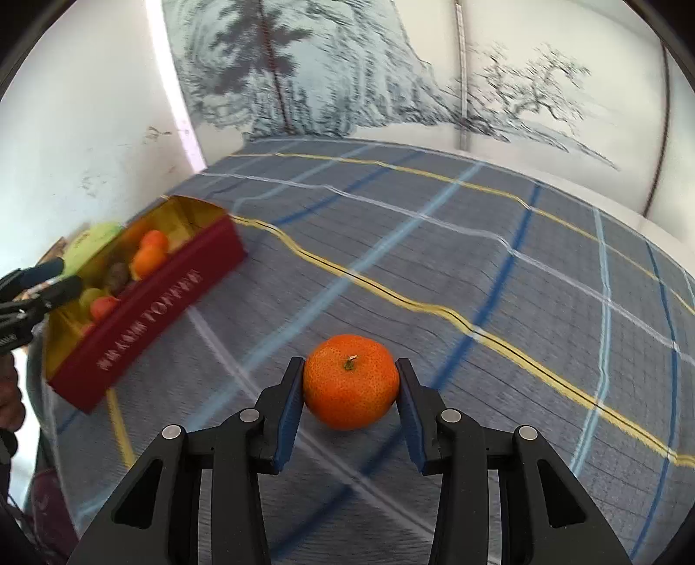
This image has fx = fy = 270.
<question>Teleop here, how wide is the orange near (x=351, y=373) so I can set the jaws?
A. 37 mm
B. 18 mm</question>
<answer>A</answer>
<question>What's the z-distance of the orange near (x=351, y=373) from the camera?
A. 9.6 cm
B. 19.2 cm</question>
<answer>A</answer>
